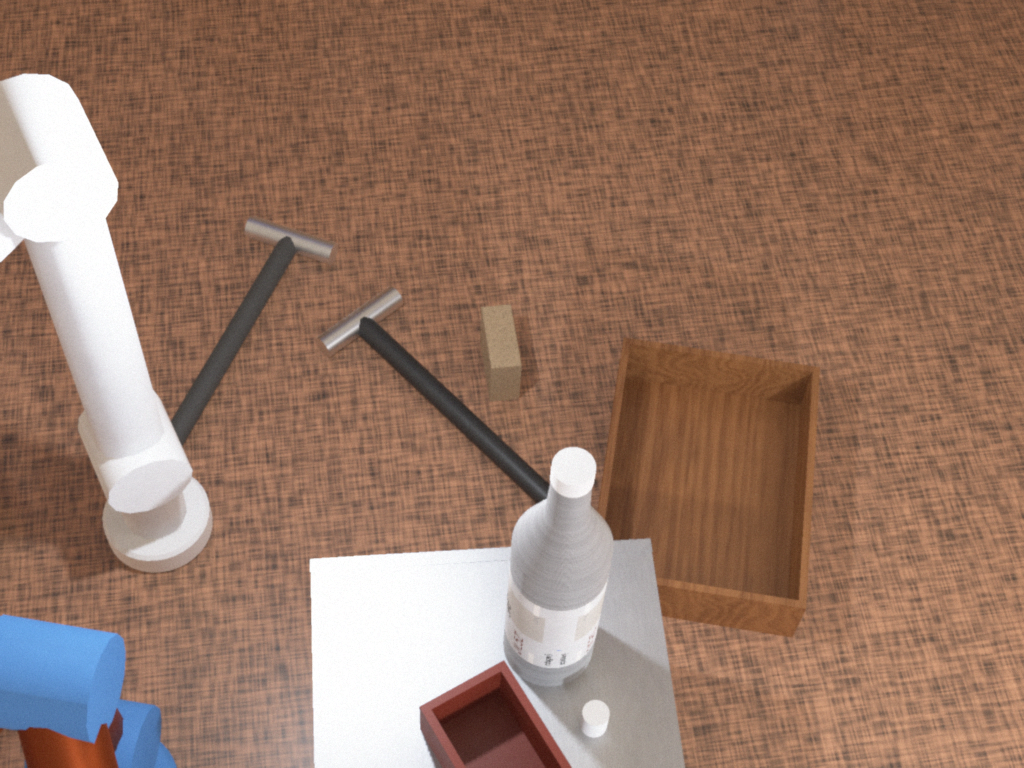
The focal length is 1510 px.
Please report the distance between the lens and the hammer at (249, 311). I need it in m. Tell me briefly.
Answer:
The hammer at (249, 311) sits about 1.73m away.
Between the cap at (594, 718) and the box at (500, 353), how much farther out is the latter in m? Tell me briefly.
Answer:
The gap is 0.44m.
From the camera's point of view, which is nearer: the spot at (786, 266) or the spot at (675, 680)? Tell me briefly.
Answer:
The spot at (675, 680) is closest.
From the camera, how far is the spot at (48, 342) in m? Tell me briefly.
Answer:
Close to 1.73m.
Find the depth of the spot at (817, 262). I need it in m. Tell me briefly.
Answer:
I'd estimate 1.83m.
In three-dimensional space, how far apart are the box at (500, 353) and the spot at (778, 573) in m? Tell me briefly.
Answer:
Roughly 0.38m in a straight line.
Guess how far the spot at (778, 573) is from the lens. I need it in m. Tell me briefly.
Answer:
1.60m from the camera.
